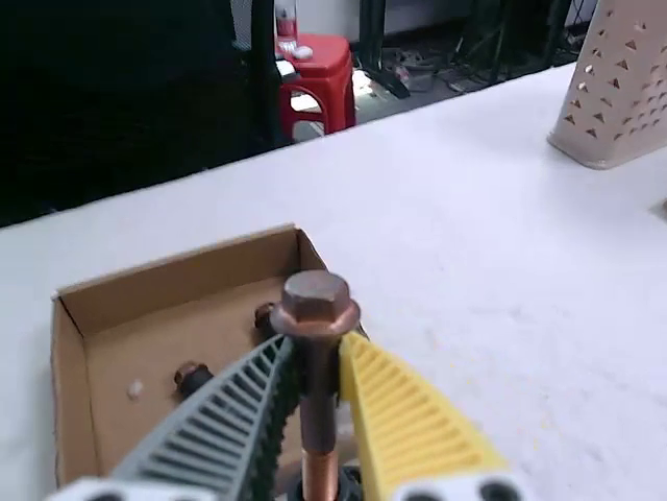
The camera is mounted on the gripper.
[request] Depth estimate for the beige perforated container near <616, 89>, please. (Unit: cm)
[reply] 42.8 cm
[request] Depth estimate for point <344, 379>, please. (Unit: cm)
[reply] 11.7 cm
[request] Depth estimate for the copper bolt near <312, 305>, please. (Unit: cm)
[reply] 11.8 cm
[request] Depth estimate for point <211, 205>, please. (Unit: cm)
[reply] 41.4 cm
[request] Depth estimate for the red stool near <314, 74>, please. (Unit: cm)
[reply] 118.2 cm
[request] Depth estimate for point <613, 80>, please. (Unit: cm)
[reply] 42.9 cm
